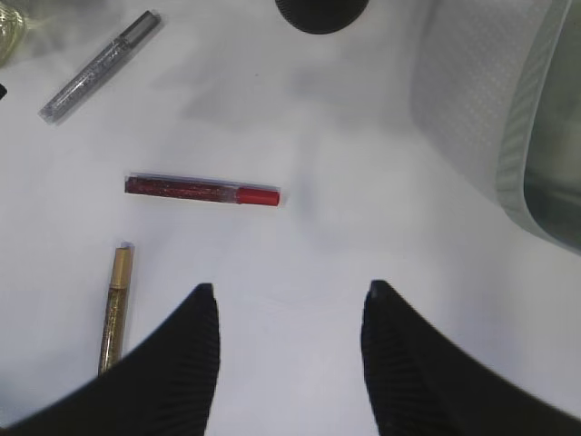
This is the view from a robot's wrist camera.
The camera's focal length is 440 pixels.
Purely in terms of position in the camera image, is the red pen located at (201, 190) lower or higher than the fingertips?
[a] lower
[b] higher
[b]
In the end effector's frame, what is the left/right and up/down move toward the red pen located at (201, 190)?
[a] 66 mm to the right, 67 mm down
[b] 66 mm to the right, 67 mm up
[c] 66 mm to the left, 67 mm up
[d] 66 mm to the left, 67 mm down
[d]
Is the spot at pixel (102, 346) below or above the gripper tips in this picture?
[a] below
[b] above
[a]
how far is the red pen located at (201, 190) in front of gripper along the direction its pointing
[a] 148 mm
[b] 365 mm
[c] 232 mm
[c]
